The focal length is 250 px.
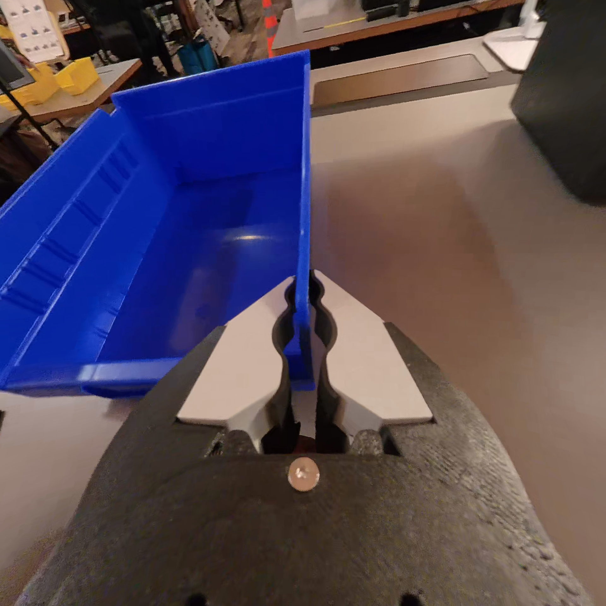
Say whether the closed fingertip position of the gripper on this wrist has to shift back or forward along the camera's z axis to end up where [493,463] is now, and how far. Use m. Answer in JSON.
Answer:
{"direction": "back", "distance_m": 0.097}

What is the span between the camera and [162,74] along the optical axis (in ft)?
10.058

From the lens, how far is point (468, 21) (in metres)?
1.176

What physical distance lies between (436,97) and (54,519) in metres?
0.583

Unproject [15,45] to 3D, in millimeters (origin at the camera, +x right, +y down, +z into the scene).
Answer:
(-2005, -1793, 1773)

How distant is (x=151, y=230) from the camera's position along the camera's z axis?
29.3 centimetres

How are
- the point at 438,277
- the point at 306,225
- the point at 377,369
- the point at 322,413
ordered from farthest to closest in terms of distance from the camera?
the point at 438,277
the point at 322,413
the point at 306,225
the point at 377,369

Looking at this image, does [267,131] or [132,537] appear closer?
[132,537]

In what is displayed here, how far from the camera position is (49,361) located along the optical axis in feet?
0.603

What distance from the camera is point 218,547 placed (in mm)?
42

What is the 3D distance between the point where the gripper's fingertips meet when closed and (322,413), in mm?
88

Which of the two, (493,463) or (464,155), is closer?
(493,463)

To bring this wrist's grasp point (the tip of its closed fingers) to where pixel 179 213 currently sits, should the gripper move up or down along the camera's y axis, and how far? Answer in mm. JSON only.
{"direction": "up", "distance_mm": 93}

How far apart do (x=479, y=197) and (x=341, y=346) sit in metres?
0.252

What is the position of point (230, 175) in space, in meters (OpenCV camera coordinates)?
(-0.095, -0.168, 0.333)

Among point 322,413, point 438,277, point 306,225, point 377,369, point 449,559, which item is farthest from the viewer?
point 438,277

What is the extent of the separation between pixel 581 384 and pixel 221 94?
1.261ft

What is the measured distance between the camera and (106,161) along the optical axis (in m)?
0.247

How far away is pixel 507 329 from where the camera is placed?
0.176 m

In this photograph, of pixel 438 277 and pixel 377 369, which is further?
pixel 438 277

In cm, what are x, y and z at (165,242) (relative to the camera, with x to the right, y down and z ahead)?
(-15.5, -6.9, 28.7)

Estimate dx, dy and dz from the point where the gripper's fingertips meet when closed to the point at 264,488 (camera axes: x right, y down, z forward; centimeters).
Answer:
(-0.8, 5.1, -10.4)

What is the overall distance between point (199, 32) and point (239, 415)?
518.7 cm

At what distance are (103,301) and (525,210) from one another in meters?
0.389

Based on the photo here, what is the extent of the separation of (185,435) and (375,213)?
0.830ft

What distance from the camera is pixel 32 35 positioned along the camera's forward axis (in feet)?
5.474

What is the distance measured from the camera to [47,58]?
171.7 cm
